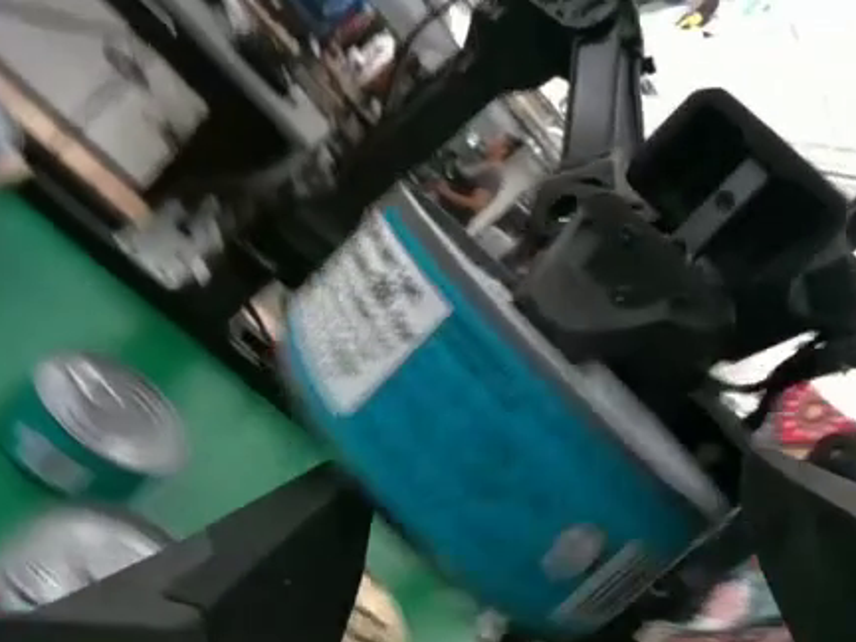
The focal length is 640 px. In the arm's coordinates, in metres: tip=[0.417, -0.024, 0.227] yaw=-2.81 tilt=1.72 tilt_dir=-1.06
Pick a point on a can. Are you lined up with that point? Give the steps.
Can: at (480, 466)
Where the gripper would land if it went straight down: below the picture
Error right in the picture: about -0.014 m
Error up in the picture: about -0.023 m (measured parallel to the ground, though from here the point appears above the landing spot)
Picture right, in the arm's axes = (cos(yaw), sin(yaw)) = (cos(-2.81), sin(-2.81)) = (-0.946, -0.326)
Picture up, in the arm's axes = (-sin(yaw), cos(yaw)) = (0.326, -0.946)
Move = error right * picture right + error up * picture up = -0.014 * (-0.946, -0.326) + (-0.023) * (0.326, -0.946) = (0.006, 0.026) m
Goal = tip + move = (0.417, -0.024) + (0.006, 0.026) = (0.423, 0.002) m
Length of the move = sqrt(0.006^2 + 0.026^2) = 0.027 m
Lined up (within 0.02 m)? 0.027 >= 0.02, so no
